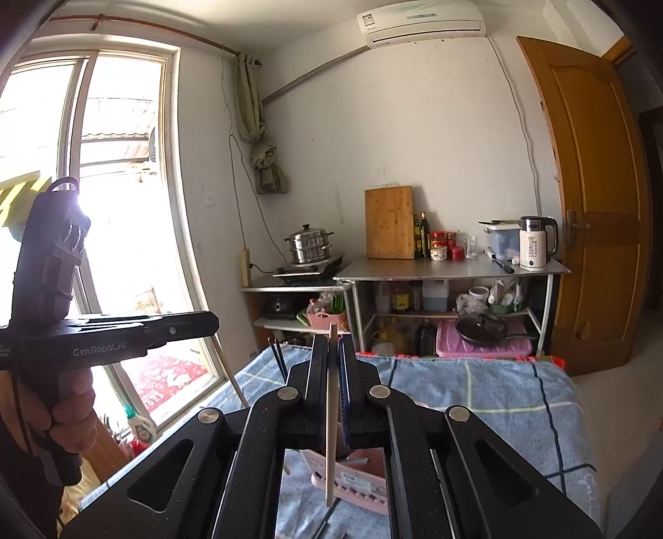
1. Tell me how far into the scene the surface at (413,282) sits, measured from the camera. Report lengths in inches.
57.4 in
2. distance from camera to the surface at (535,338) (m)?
0.949 m
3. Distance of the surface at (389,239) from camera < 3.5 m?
yes
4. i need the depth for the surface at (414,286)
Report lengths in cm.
145.6 cm
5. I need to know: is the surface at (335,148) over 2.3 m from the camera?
no
